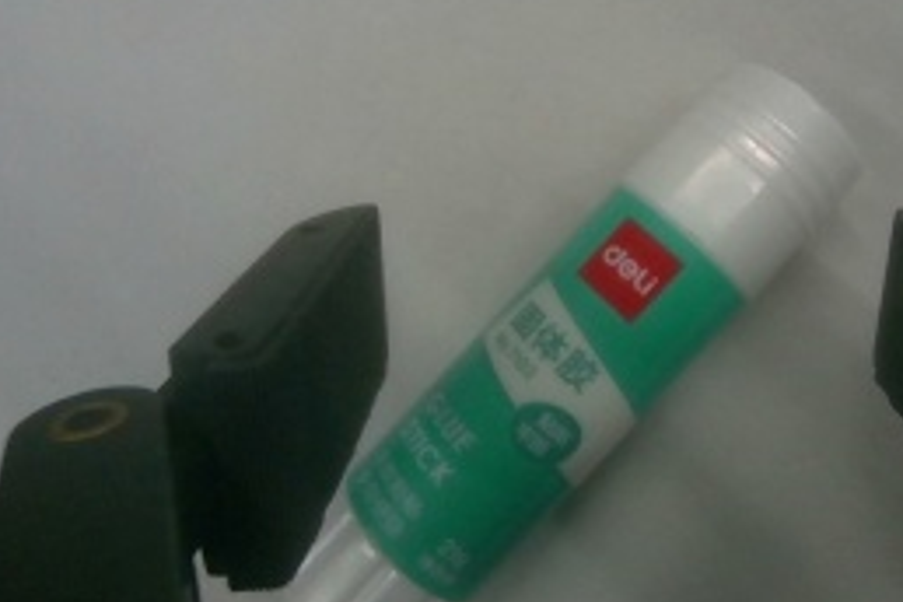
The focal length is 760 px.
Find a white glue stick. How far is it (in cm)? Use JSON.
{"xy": [593, 341], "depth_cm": 9.8}
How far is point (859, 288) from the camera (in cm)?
11.9
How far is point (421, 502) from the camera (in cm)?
9.7
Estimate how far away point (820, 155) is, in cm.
10.2
